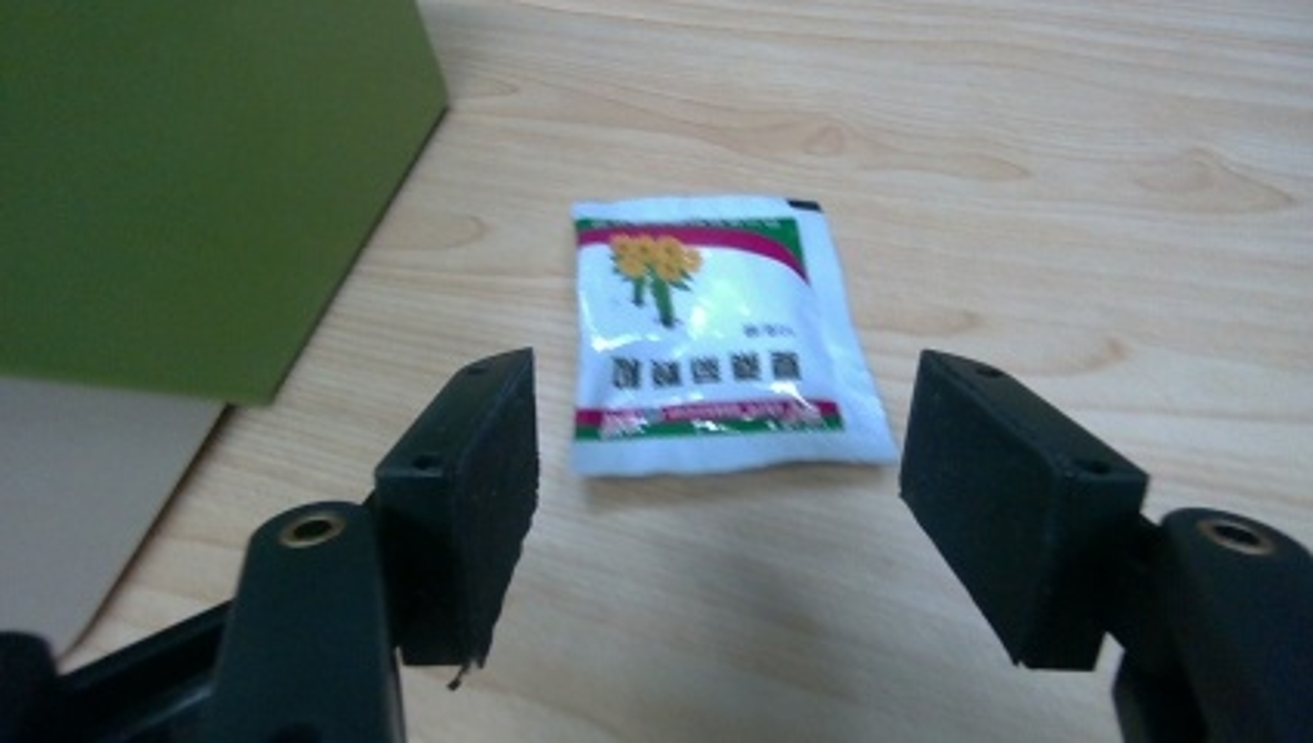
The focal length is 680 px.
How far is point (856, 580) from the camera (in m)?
0.135
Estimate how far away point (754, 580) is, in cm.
13.6
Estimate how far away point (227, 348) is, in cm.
14.9
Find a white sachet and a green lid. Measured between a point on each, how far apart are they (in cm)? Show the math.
White sachet: pixel (713, 332), depth ~ 15.9 cm
Green lid: pixel (187, 171), depth ~ 13.1 cm
Gap across the image ~ 11.0 cm
Depth gap = 15.9 - 13.1 = 2.8 cm
Straight-line distance = sqrt(gap across the image**2 + depth gap**2) = sqrt(11.0**2 + 2.8**2) = 11.4 cm
